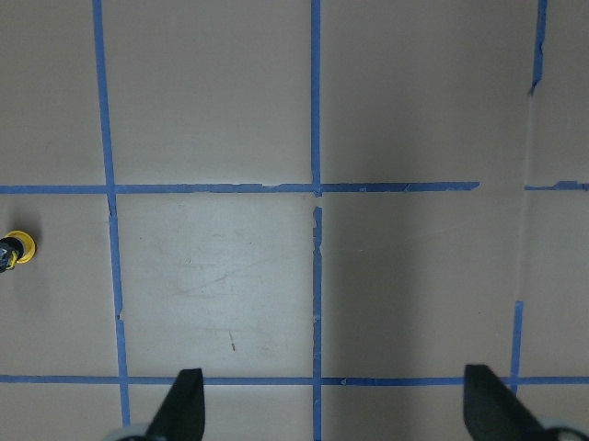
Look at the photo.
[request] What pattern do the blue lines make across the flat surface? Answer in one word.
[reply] Grid
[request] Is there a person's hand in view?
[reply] No, there is no hand in view.
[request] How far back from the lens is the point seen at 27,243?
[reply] roughly 499 mm
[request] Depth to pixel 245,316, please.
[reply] roughly 516 mm
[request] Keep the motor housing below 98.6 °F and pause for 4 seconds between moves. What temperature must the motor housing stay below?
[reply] 98.6 °F
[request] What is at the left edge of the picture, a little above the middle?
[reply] A small black and yellow object
